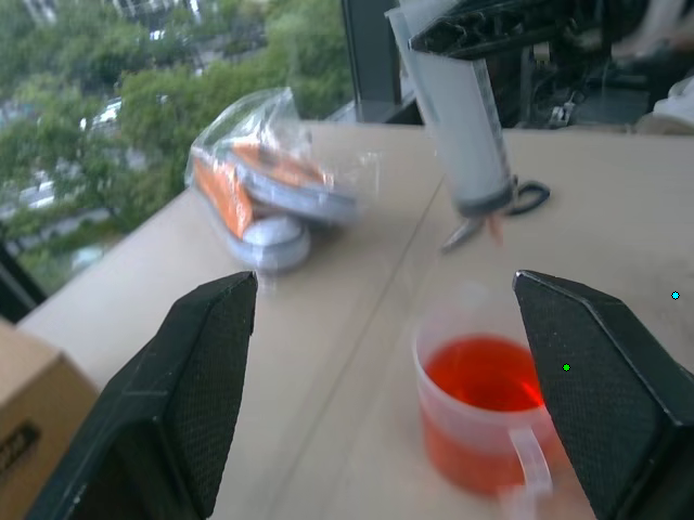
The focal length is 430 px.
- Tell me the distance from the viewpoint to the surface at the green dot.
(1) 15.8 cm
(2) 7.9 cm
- 2
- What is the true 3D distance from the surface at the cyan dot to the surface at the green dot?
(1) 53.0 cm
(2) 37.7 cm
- 2
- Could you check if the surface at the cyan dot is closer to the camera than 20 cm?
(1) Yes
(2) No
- 2
